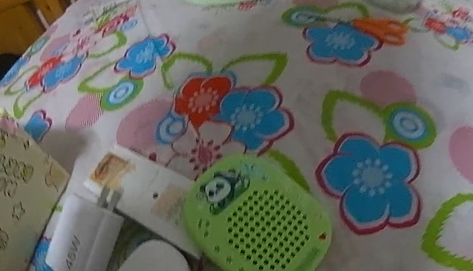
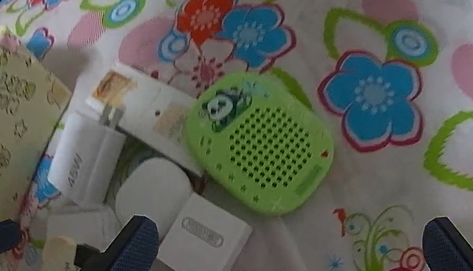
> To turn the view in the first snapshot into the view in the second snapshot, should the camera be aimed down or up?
Down.
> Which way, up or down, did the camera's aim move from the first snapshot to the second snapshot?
Down.
